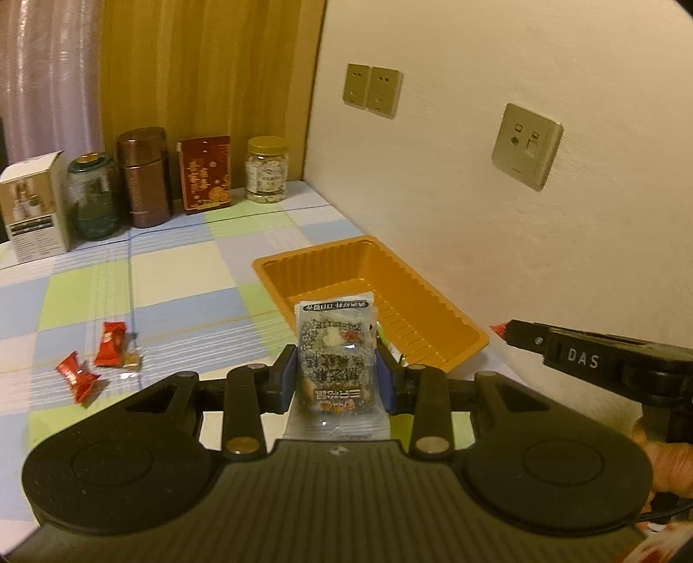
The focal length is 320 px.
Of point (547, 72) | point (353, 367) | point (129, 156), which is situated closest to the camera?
point (353, 367)

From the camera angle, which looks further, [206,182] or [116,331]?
[206,182]

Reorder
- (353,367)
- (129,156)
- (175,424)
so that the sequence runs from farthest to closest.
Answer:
(129,156) > (353,367) > (175,424)

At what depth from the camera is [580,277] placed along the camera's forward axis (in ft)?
1.014

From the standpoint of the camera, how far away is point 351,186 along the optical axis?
2.213ft

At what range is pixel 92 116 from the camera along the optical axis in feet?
1.519

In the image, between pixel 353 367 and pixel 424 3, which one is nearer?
pixel 353 367

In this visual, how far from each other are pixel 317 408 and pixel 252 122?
709 mm

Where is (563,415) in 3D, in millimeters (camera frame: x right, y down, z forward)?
(56, 35, 60)

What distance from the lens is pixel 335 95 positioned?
2.106ft

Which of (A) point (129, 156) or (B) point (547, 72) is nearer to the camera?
(B) point (547, 72)

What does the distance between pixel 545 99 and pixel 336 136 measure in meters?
0.475

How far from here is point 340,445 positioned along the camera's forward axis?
0.062 meters

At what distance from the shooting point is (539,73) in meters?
0.280

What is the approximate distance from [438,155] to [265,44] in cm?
46.9

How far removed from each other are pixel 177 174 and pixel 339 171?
1.186 feet

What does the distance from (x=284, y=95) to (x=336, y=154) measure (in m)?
0.199

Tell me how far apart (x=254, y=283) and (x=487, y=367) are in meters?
0.374

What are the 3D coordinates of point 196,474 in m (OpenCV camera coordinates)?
(-0.027, 0.038, 0.049)

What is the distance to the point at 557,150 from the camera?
29.7 centimetres

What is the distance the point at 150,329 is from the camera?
0.393 metres

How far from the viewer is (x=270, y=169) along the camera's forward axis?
67.1 centimetres

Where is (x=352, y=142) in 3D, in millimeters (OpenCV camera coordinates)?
(31, -275, 636)
